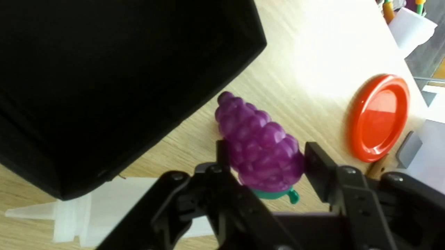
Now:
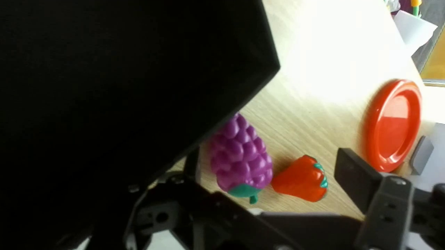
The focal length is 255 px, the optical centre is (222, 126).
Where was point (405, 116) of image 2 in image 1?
[392, 110]
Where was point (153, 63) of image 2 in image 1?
[149, 44]
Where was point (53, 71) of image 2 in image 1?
[63, 46]
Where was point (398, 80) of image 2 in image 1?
[386, 75]
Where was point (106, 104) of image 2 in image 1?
[107, 77]
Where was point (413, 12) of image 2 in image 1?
[417, 10]
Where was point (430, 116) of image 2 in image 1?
[420, 113]
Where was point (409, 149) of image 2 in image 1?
[394, 142]
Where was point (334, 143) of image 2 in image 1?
[318, 129]
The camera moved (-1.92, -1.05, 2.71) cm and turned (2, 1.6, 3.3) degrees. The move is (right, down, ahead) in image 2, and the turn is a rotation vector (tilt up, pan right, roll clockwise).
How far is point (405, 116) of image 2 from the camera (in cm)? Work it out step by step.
In image 1: (392, 110)
Lens distortion: small
Without the rotation = (392, 110) rotated by (-2, -1.6, -3.3) degrees = (381, 110)
Parallax in x = 381 - 405 = -24 px
Pixels from centre = 381 - 222 = 159 px
Depth = (focal length * move right - pixels from centre * move ahead) / parallax = (255 * (-1.92) - 159 * 2.71) / (-24) = (-489.6 - 430.89) / (-24) = -920.49 / (-24) = 38.4 cm
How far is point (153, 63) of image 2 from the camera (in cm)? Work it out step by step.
In image 1: (149, 44)
Lens distortion: small
Without the rotation = (149, 44) rotated by (-2, -1.6, -3.3) degrees = (138, 58)
Parallax in x = 138 - 153 = -15 px
Pixels from centre = 138 - 222 = -84 px
Depth = (focal length * move right - pixels from centre * move ahead) / parallax = (255 * (-1.92) - (-84) * 2.71) / (-15) = (-489.6 - (-227.64)) / (-15) = -261.96 / (-15) = 17.5 cm
